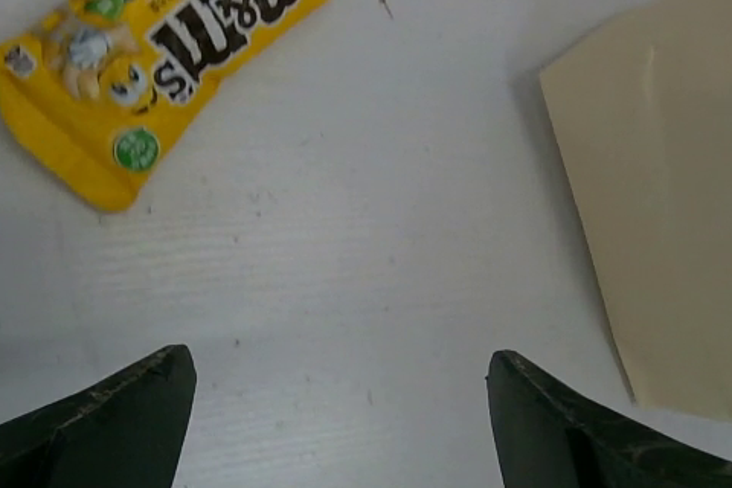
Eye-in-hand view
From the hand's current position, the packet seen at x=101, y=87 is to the left.
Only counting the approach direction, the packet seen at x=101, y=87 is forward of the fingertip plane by 0.10 m.
